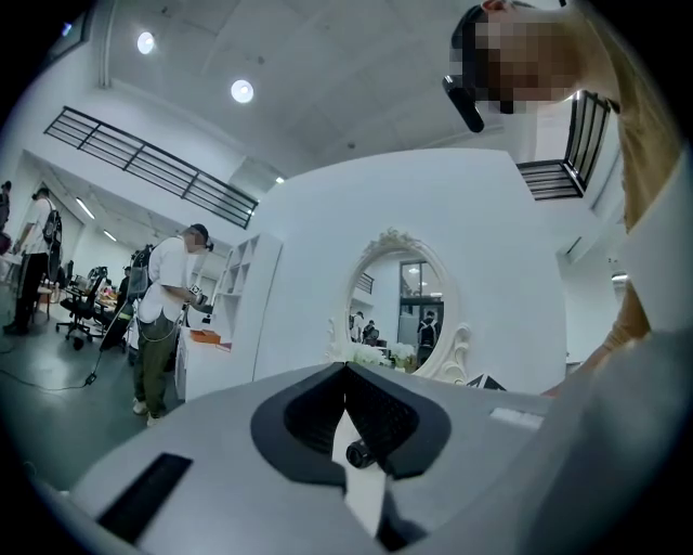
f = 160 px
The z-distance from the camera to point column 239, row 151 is 332 centimetres.
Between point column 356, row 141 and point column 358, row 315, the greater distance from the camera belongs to point column 356, row 141.
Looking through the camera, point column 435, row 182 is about 75 centimetres away.
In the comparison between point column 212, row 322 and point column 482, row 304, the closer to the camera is point column 482, row 304.
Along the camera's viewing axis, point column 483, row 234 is 54 centimetres out.
